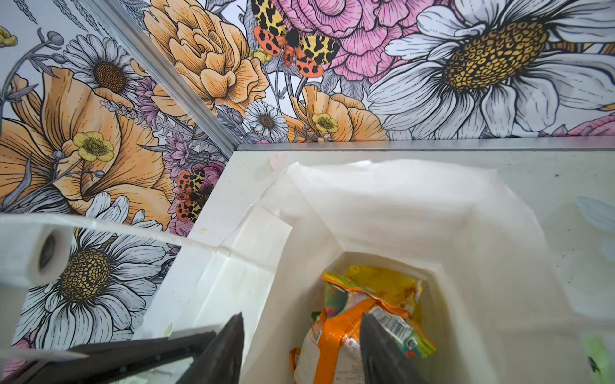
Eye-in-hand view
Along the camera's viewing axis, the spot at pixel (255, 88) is 0.491 m out.
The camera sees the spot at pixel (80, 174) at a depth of 0.433 m.
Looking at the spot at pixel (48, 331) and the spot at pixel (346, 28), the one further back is the spot at pixel (48, 331).
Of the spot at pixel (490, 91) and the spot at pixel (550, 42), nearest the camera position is the spot at pixel (550, 42).
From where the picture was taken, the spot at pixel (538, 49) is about 0.267 m away.
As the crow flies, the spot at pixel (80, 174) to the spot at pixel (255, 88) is 0.394 m.
